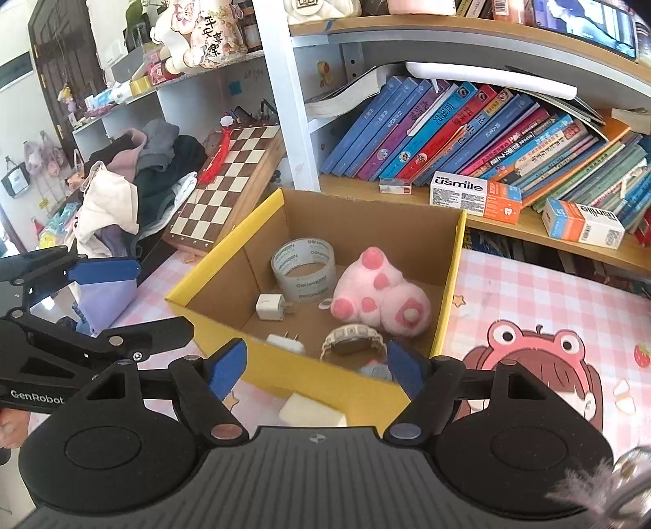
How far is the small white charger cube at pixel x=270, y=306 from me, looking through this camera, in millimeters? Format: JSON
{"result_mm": 362}
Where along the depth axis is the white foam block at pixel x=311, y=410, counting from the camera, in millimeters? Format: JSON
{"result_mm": 243}
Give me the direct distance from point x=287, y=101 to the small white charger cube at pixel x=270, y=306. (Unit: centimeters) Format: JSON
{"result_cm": 30.2}
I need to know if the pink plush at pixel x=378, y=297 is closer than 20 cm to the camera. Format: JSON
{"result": false}
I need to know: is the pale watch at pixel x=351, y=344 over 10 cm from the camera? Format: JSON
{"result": true}
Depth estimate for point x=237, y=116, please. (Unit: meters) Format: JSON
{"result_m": 0.726}
